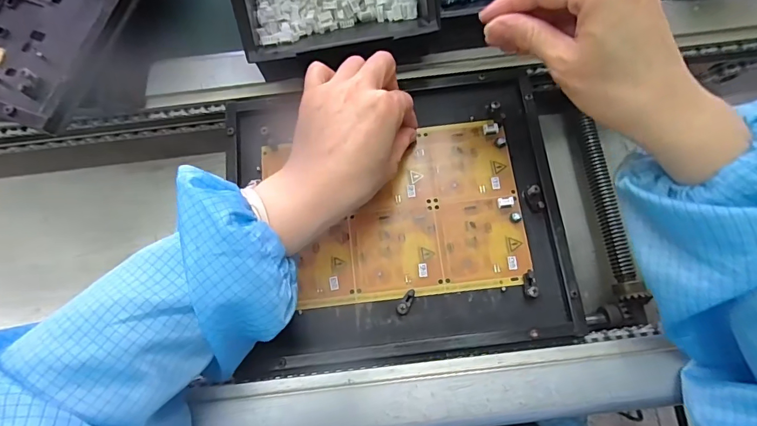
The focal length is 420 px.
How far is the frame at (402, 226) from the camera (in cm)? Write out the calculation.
Edges: (235, 372), (587, 330)
Physical size ~ 29.7 cm
Size in the image = sqrt((587 - 235)**2 + (372 - 330)**2) = 354 px
Distance from the camera = focal length * physical size / size in the image = 420 * 29.7 / 354 = 35.2 cm
